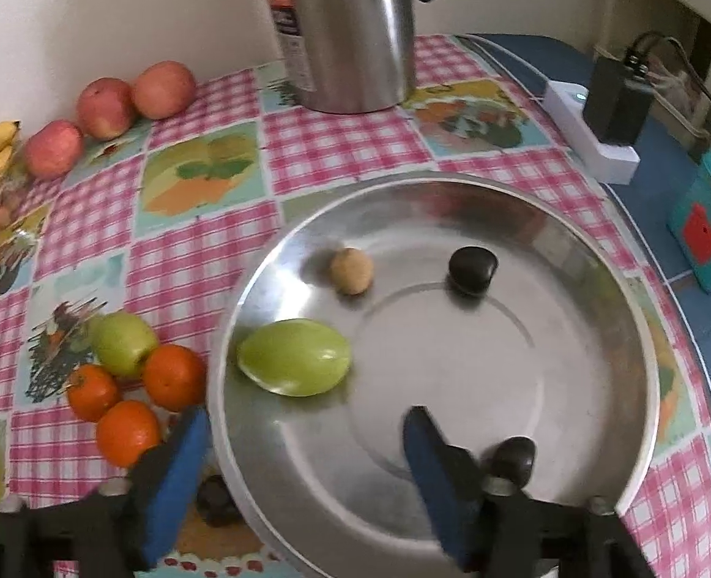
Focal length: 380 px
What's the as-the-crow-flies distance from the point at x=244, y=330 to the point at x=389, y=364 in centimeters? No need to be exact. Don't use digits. Eight centimetres.
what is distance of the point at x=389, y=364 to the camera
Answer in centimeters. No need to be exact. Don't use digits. Twenty centimetres.
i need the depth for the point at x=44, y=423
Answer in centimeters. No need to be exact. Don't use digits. Nineteen centimetres.
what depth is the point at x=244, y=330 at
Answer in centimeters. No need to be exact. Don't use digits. Nineteen centimetres.
